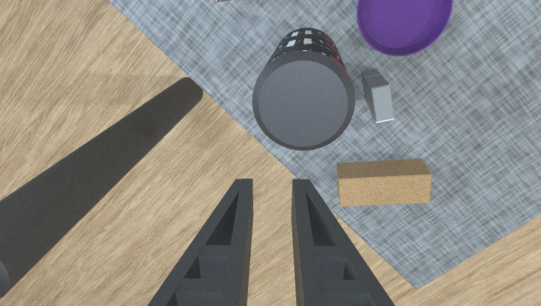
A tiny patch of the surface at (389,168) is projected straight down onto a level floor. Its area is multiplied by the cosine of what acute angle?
90°.
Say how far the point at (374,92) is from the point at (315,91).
8.7 centimeters.
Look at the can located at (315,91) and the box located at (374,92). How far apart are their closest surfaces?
1.9 centimeters.
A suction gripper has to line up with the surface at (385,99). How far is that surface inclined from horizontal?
0°.
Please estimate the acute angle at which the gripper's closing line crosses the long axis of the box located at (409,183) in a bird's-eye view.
6°.
